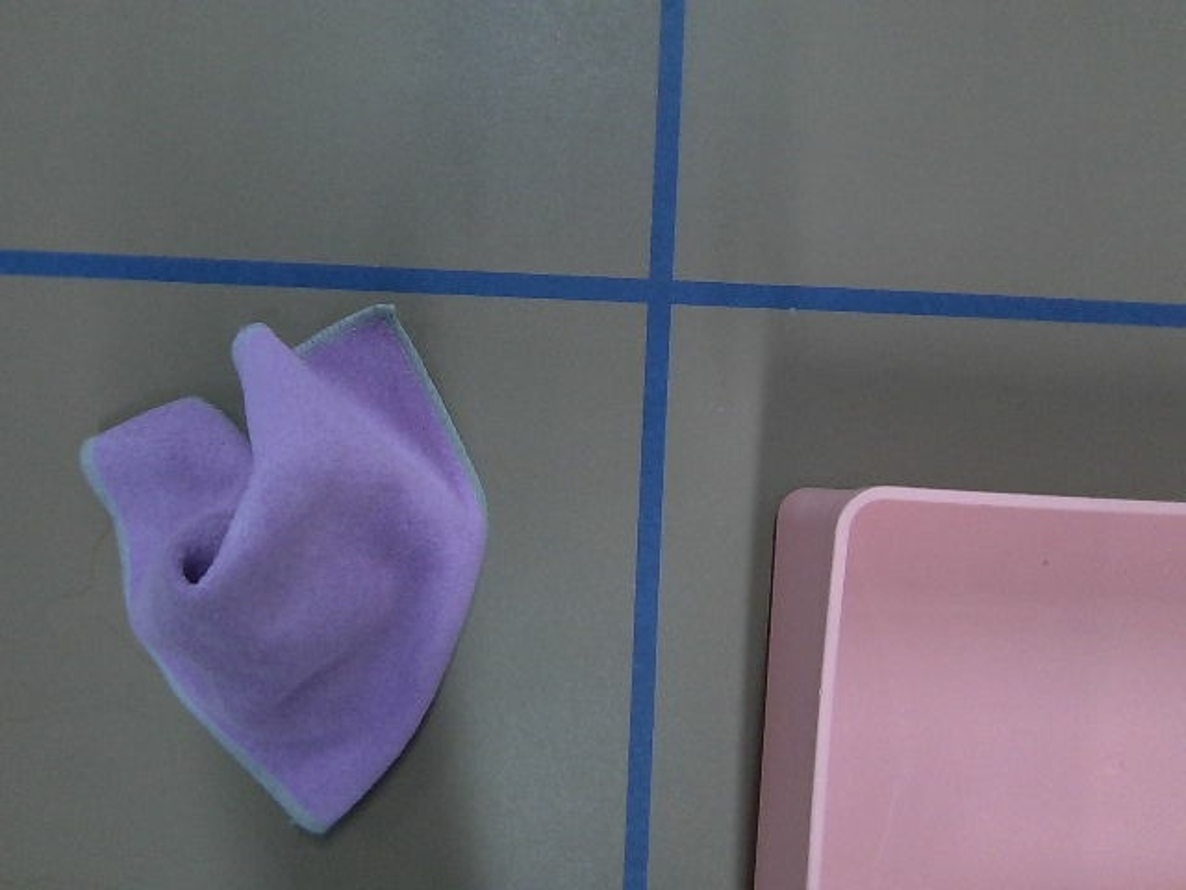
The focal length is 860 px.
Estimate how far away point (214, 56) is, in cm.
35.0
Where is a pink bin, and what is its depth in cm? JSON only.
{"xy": [1001, 685], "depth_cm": 37.2}
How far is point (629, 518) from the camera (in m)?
0.364
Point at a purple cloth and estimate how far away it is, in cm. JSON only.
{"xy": [304, 577], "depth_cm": 29.9}
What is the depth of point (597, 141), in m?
0.358
